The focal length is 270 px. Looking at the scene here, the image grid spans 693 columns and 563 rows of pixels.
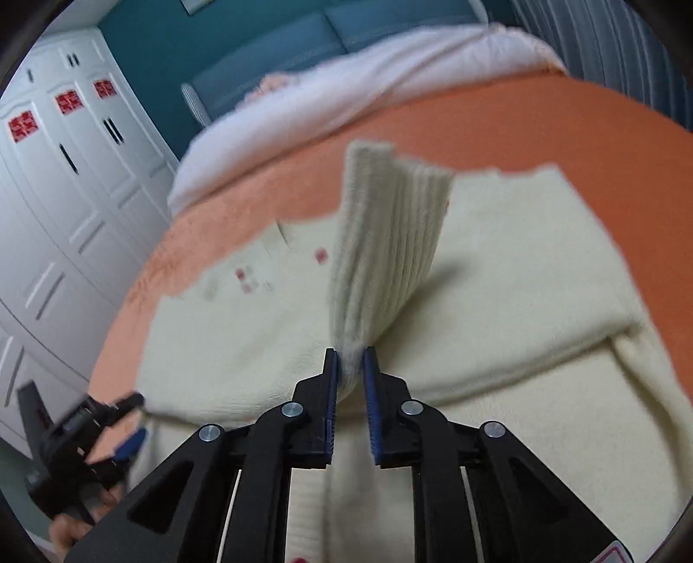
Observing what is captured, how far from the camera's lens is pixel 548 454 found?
90 millimetres

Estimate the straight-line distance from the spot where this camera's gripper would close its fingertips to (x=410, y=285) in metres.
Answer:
0.057

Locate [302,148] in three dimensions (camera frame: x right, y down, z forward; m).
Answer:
(-0.133, -0.404, 0.673)

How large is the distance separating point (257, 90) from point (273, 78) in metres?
0.107

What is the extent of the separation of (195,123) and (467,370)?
202.5 centimetres

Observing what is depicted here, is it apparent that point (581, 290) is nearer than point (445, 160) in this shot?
Yes

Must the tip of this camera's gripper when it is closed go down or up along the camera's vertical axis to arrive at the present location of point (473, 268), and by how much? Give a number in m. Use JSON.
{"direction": "up", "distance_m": 0.054}

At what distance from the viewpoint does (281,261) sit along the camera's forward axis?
29.2 cm

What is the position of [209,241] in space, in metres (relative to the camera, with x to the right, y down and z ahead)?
(-0.278, -0.100, 0.478)

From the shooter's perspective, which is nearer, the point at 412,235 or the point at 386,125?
the point at 412,235

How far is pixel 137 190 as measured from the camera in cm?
115.3

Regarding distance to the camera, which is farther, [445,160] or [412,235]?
[445,160]

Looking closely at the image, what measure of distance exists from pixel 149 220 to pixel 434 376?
1716 mm

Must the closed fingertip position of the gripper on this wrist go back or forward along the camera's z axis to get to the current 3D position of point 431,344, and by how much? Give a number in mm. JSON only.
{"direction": "forward", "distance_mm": 26}

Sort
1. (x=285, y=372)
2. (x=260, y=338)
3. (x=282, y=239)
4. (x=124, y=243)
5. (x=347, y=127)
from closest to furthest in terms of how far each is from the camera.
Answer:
1. (x=285, y=372)
2. (x=260, y=338)
3. (x=282, y=239)
4. (x=347, y=127)
5. (x=124, y=243)

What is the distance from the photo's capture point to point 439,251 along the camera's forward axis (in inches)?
8.07

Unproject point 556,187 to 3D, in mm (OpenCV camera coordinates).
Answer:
(203, -103, 193)

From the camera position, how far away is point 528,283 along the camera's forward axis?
15.3cm

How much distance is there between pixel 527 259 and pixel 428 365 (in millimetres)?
109

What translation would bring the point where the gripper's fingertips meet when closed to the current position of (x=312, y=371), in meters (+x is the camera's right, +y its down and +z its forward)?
(-0.027, 0.017, 0.048)

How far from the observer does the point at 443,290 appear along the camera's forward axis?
0.584 feet

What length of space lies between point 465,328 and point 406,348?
3.9cm

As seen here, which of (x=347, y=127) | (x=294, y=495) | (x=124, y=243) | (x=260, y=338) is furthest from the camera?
(x=124, y=243)

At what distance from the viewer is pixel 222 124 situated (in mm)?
762

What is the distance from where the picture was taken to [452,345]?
149 millimetres

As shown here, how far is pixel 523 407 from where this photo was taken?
11.3 cm

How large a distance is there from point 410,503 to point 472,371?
80mm
